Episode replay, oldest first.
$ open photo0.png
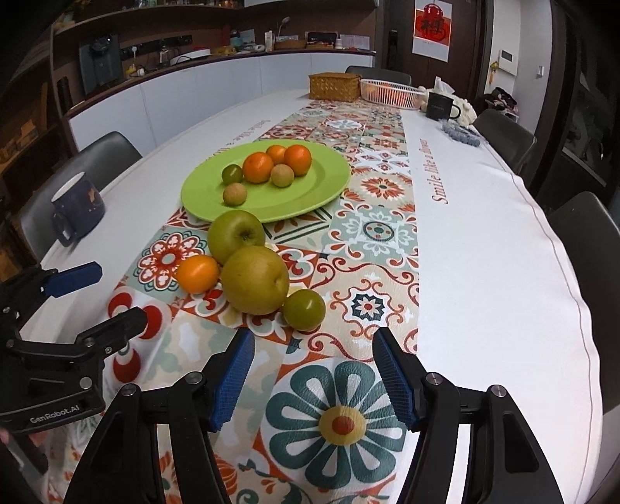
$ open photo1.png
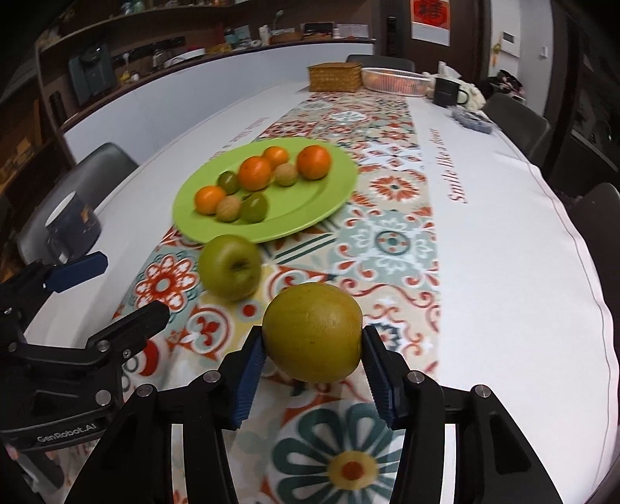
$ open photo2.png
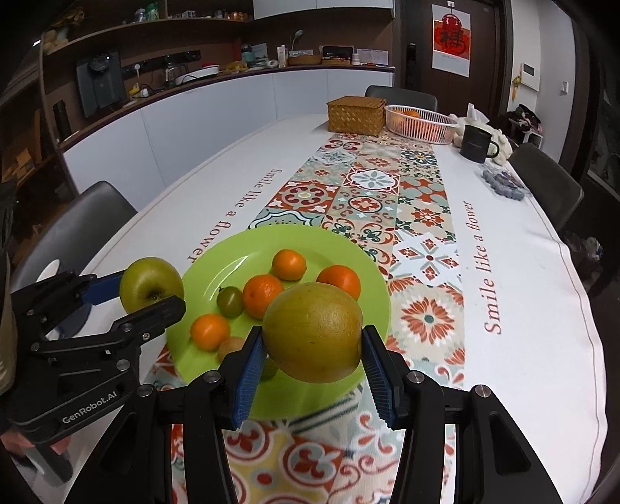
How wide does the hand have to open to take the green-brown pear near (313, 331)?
0.044 metres
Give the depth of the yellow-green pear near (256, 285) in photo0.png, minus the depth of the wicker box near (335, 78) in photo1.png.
-0.450 metres
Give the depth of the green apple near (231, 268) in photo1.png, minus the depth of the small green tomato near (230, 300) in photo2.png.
-0.057 metres
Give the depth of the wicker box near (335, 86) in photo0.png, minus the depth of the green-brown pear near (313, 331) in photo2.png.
0.557 metres
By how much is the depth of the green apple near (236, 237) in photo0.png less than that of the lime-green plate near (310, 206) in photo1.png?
0.049 metres
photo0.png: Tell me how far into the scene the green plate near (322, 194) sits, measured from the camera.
0.253 metres
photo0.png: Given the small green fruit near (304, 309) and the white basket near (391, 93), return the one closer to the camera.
The small green fruit
